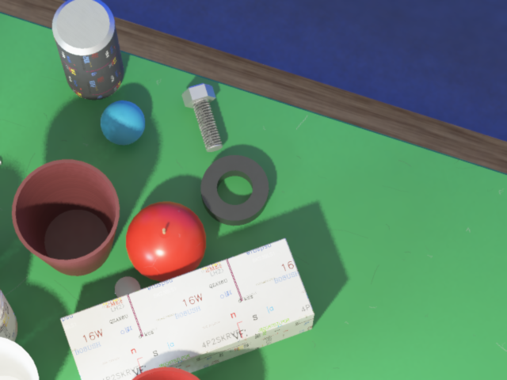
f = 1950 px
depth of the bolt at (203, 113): 1.8 metres
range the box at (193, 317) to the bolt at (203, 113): 0.2 metres
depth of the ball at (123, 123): 1.7 metres
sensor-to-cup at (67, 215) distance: 1.7 metres
